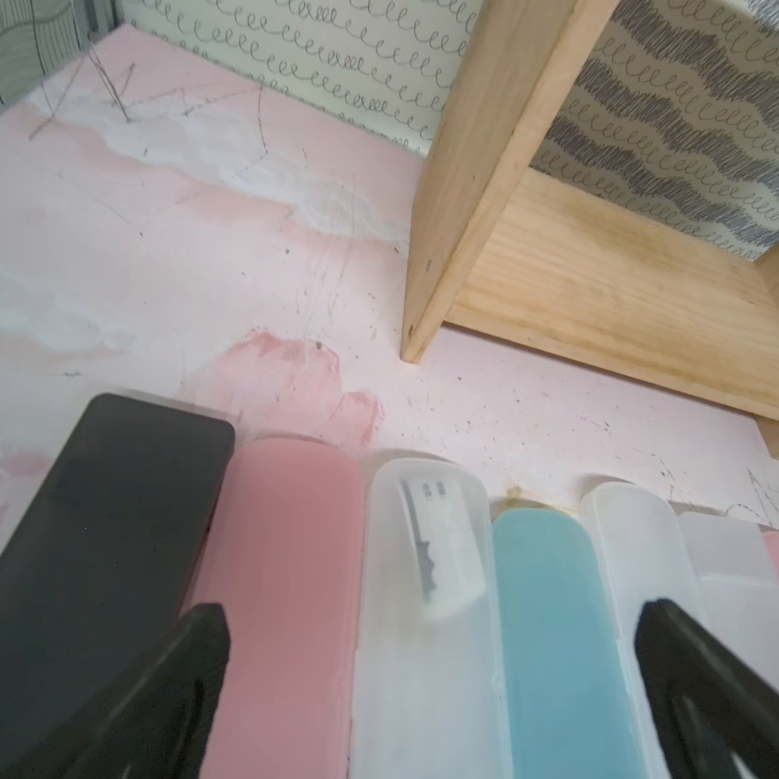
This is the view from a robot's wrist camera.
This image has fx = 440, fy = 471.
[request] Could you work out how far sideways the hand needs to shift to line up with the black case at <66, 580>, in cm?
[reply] Around 14.8cm left.
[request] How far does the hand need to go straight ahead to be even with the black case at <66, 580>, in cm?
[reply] 6.1cm or so.
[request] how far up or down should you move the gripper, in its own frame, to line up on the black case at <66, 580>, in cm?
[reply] The gripper should go 6.0cm down.
